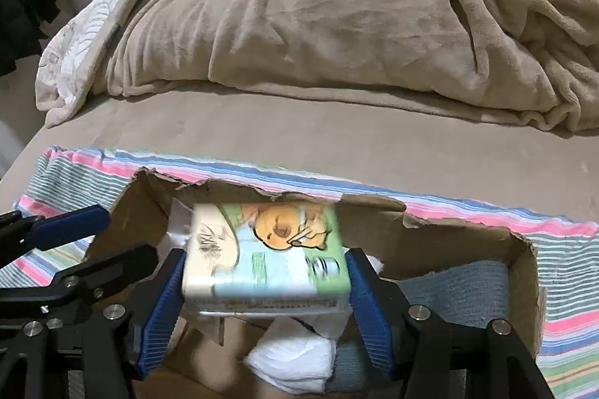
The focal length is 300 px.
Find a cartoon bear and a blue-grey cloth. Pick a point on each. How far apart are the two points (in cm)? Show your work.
Cartoon bear: at (279, 228), depth ≈ 11.6 cm
Blue-grey cloth: at (465, 294), depth ≈ 12.2 cm
Gap in the image plane ≈ 10.7 cm
Depth gap = 12.2 − 11.6 = 0.6 cm
Total distance = √(gap in the image plane² + depth gap²) = √(10.7² + 0.6²) = 10.7 cm
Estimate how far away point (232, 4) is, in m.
0.32
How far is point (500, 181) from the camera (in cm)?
22.2
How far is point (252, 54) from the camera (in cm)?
34.4
